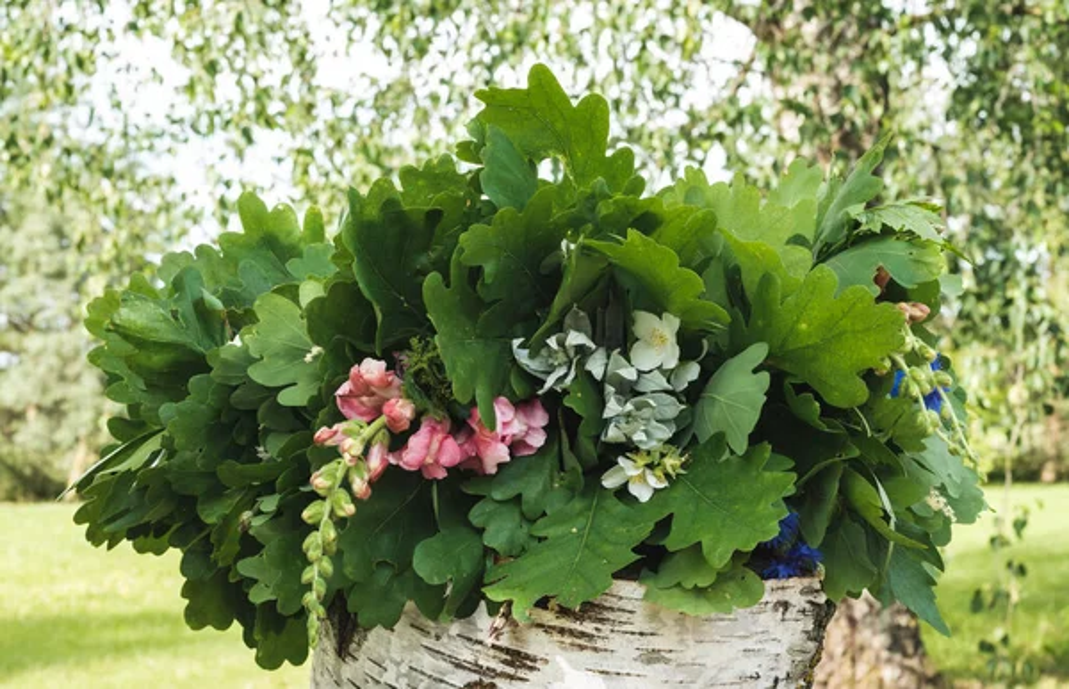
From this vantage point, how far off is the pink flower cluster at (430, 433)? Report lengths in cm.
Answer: ~83.1 cm.
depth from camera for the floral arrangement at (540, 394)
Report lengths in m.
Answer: ~0.839 m.
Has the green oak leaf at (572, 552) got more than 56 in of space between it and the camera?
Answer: No.
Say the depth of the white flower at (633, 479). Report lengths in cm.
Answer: ~83.6 cm.
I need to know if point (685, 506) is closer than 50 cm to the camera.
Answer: No.
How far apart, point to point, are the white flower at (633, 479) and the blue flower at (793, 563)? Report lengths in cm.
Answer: ~10.2 cm.
